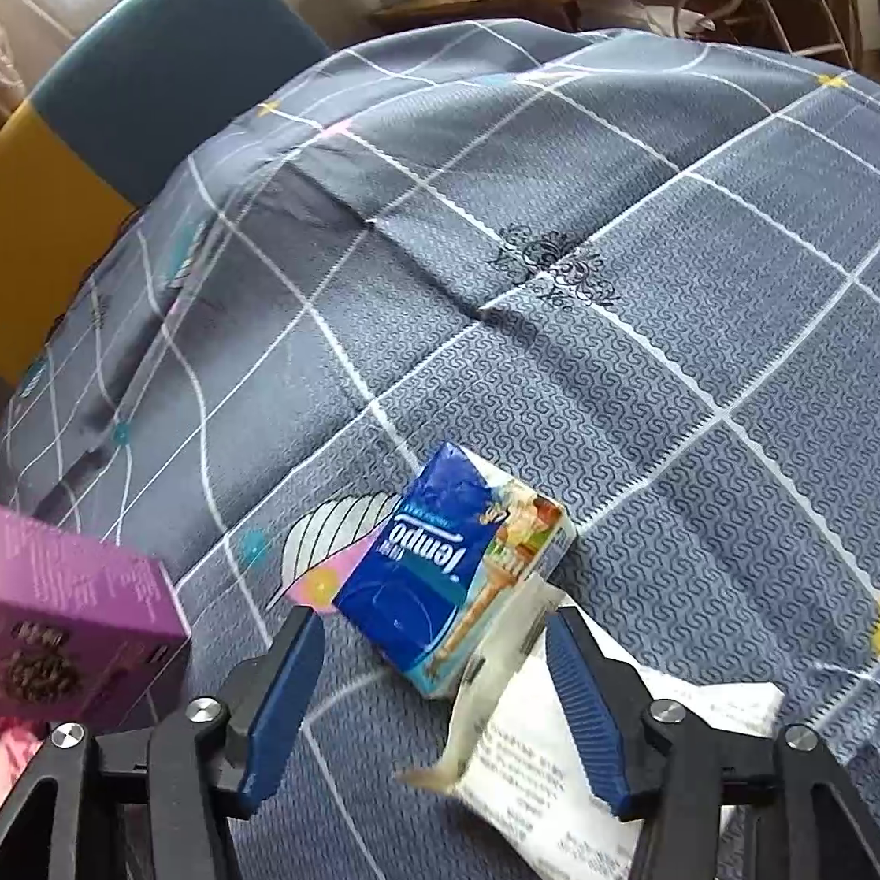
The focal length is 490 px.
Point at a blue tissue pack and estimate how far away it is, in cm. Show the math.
Pixel: (468, 531)
Opposite edges: (383, 652), (518, 480)
Apparent size = √((518 − 383)² + (652 − 480)²) = 219 px
Physical size ≈ 7.1 cm
Distance from the camera = focal length × physical size / apparent size = 490 × 7.1 / 219 = 15.9 cm
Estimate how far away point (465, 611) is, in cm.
14.4
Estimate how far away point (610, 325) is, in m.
0.177
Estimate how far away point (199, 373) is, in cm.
31.3
